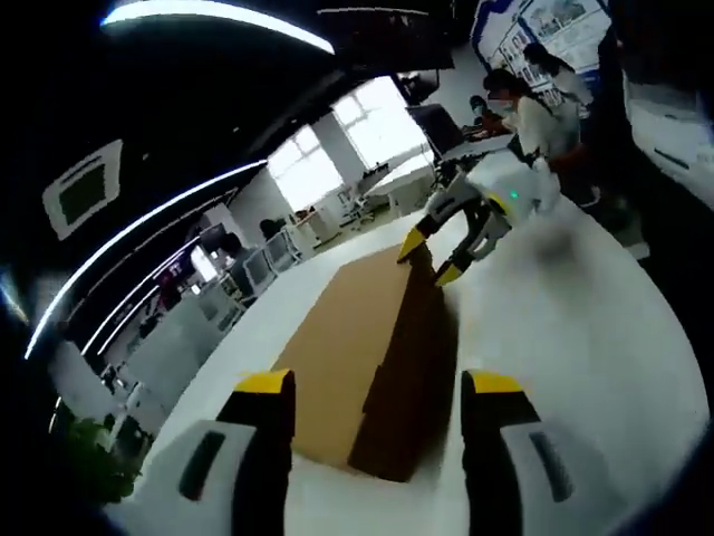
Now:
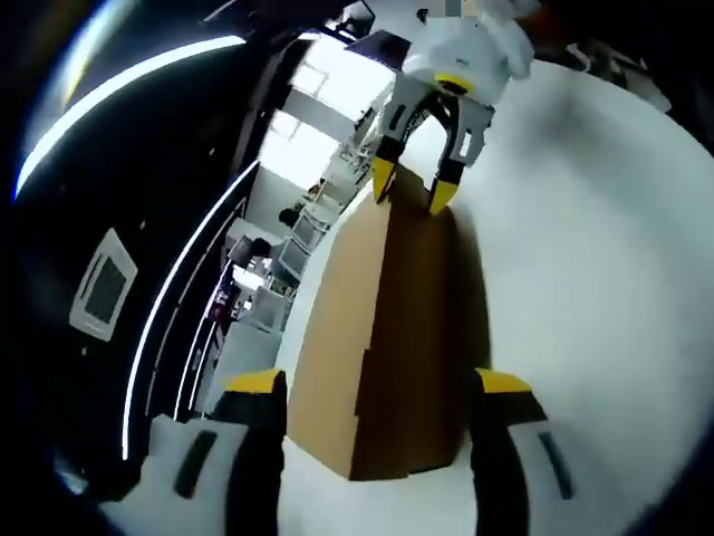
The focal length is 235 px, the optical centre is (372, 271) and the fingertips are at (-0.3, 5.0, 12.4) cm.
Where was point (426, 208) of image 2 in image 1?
[433, 280]
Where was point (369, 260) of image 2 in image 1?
[388, 302]
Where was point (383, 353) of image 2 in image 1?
[390, 372]
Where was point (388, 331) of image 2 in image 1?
[396, 357]
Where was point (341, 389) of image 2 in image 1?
[348, 393]
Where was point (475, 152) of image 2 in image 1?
[485, 252]
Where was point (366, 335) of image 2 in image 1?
[380, 355]
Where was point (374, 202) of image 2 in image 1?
[394, 261]
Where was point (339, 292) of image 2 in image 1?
[343, 316]
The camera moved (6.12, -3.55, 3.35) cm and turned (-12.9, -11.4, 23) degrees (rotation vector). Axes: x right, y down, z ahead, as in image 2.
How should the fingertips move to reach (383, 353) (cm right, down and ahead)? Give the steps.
Same point in image 1: (390, 372)
Lens distortion: small
Without the rotation = (390, 372) rotated by (12.9, 11.4, -23) degrees = (462, 295)
Parallax in x = 462 − 383 = 79 px
Pixels from centre = 462 − 372 = 90 px
Depth = (focal length × move right − pixels from centre × move ahead) ÷ parallax = (235 × 6.12 − 90 × 3.35) ÷ 79 = (1438.2 − 301.5) ÷ 79 = 1136.7 ÷ 79 = 14.4 cm
Right of the camera ≈ 0.7 cm
Down from the camera ≈ 5.3 cm
Offset = (right, down, depth) − fingertips = (0.7, 5.3, 14.4) − (-0.3, 5.0, 12.4) = (1.0, 0.3, 2.0) cm
Between the fingers? no
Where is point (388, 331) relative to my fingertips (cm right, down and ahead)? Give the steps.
Same point in image 1: (396, 357)
Lens distortion: small
Without the rotation = (396, 357) rotated by (12.9, 11.4, -23) degrees = (463, 279)
Parallax in x = 463 − 388 = 75 px
Pixels from centre = 463 − 372 = 91 px
Depth = (focal length × move right − pixels from centre × move ahead) ÷ parallax = (235 × 6.12 − 91 × 3.35) ÷ 75 = (1438.2 − 304.85) ÷ 75 = 1133.35 ÷ 75 = 15.1 cm
Right of the camera = (x − centre x) × depth ÷ focal length = (388 − 372) × 15.1 ÷ 235 = 1.0 cm
Down from the camera = (y − centre y) × depth ÷ focal length = (331 − 271) × 15.1 ÷ 235 = 3.9 cm
Offset = (right, down, depth) − fingertips = (1.0, 3.9, 15.1) − (-0.3, 5.0, 12.4) = (1.3, -1.1, 2.7) cm
Between the fingers? no
